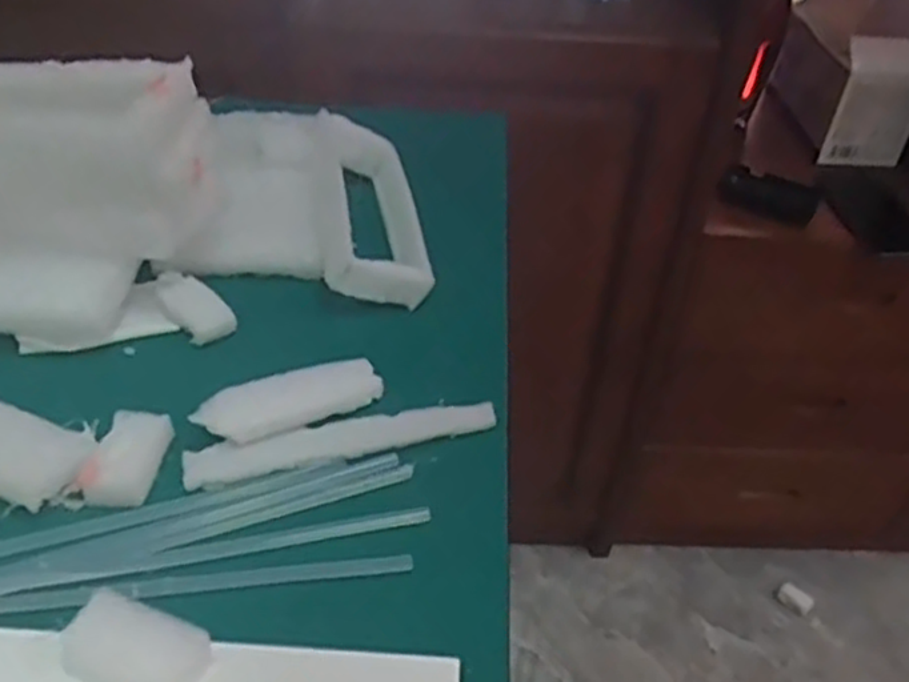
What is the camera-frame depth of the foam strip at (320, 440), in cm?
51.1
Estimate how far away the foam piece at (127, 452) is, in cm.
49.0
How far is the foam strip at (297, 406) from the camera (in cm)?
52.0
